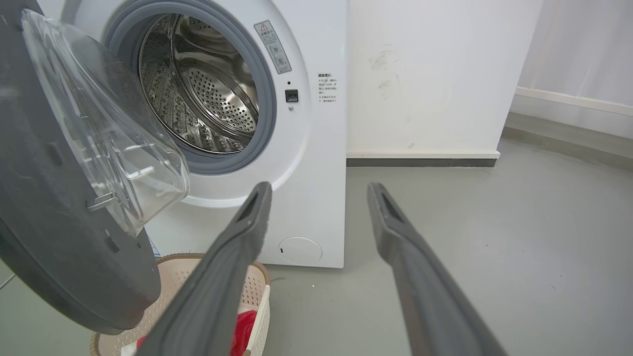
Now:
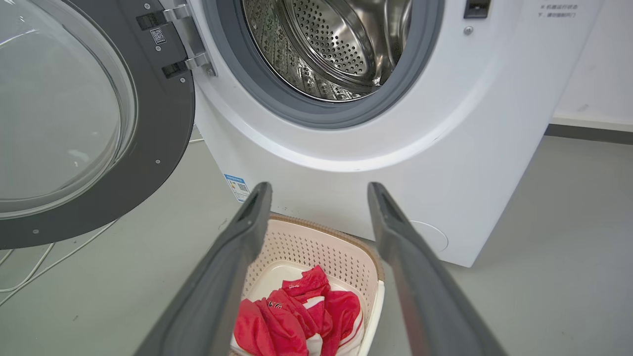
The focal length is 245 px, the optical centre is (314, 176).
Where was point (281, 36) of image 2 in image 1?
[179, 102]
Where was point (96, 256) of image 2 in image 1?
out of view
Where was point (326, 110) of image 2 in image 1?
[217, 160]
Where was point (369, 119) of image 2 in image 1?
[246, 165]
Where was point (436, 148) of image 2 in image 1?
[292, 180]
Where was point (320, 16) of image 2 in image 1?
[213, 87]
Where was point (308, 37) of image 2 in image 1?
[205, 102]
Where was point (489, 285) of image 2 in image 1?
[359, 279]
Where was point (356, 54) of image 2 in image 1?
[246, 116]
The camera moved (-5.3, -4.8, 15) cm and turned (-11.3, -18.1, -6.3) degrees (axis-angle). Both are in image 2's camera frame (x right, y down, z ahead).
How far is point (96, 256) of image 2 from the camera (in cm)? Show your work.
Same point in image 1: out of view, so can't triangulate
Depth ≈ 71.5 cm
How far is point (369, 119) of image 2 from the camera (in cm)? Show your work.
Same point in image 1: (246, 165)
Lens distortion: small
Without the rotation = (246, 165) rotated by (11.3, 18.1, 6.3) degrees = (329, 113)
Disparity in x = 329 - 369 = -40 px
Pixels from centre = 329 - 314 = 15 px
Depth = (focal length × move right - pixels from centre × move ahead) / disparity = (245 × (-5.3) - 15 × 15) / (-40) = (-1298.5 - 225) / (-40) = -1523.5 / (-40) = 38.1 cm
